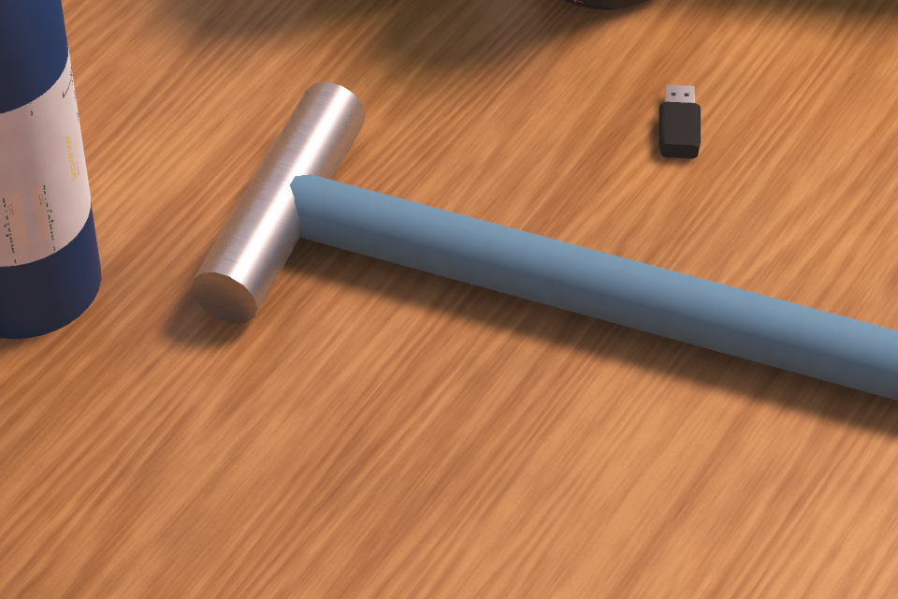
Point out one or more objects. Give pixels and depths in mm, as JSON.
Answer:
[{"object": "hammer", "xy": [507, 262], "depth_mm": 946}]

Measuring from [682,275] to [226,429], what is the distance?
178 millimetres

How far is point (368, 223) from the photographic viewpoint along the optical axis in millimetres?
959

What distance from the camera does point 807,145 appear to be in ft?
3.345

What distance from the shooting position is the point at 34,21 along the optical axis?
2.797 ft

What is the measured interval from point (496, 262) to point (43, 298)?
6.65 inches

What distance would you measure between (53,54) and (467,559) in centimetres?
22.5

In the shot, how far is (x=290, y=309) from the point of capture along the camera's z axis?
0.960 metres

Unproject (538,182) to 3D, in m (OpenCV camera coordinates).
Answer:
(0.036, -0.046, 1.005)

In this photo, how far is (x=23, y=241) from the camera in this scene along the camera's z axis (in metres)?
0.912

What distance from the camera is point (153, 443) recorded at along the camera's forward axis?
3.005ft

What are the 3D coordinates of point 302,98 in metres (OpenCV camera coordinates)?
(-0.058, -0.080, 1.007)

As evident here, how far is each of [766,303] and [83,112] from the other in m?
0.296

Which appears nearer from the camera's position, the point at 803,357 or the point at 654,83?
the point at 803,357

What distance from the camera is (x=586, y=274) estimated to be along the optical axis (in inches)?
36.98

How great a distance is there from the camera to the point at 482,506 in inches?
35.30
